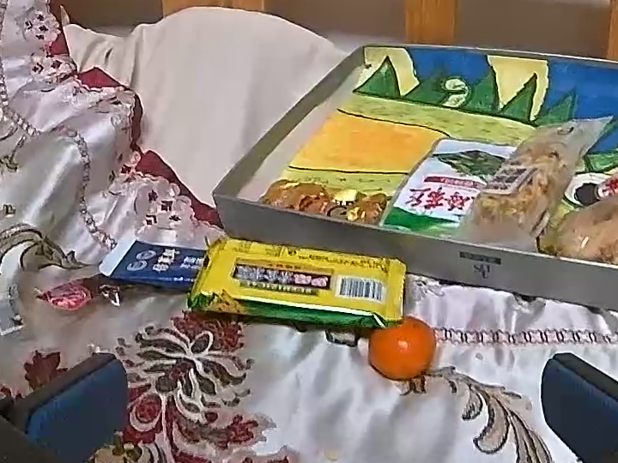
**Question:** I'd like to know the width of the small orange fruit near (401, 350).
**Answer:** A gripper closing on the small orange fruit near (401, 350) needs an opening of about 34 millimetres.

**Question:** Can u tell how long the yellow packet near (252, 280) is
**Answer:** The longest visible dimension of the yellow packet near (252, 280) is 107 millimetres.

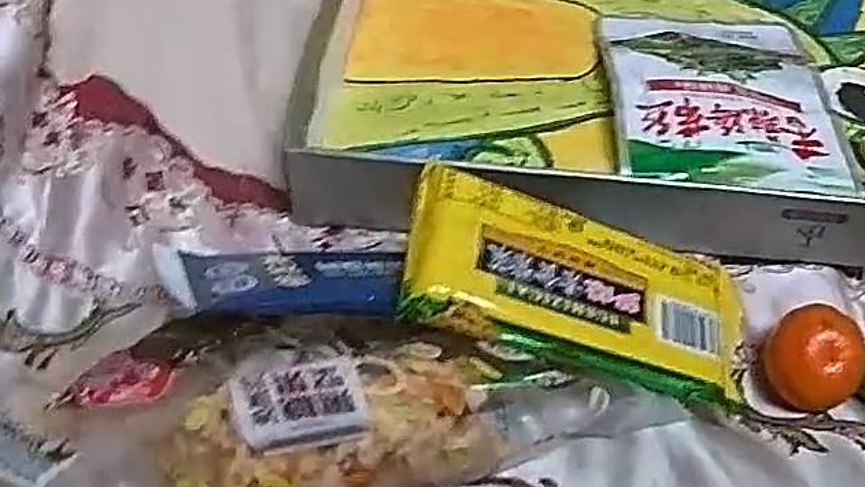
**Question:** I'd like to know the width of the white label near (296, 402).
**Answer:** A gripper closing on the white label near (296, 402) needs an opening of about 32 millimetres.

